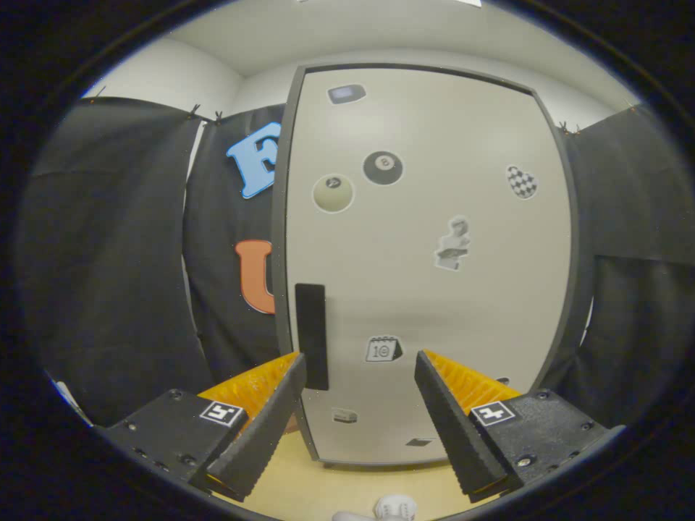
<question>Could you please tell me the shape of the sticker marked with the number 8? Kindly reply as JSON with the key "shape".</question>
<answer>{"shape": "round"}</answer>
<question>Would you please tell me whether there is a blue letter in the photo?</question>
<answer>Yes, there is.</answer>
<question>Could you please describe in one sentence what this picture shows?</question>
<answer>A two-fingered gripper with black and orange-yellow jaws faces a pale panel with a dark frame and various stickers on it, with dark curtains and large colourful letters nearby.</answer>
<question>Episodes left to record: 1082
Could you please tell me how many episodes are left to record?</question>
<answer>There are 1082 episodes left to record.</answer>
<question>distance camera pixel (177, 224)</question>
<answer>approx. 78.9 centimeters</answer>
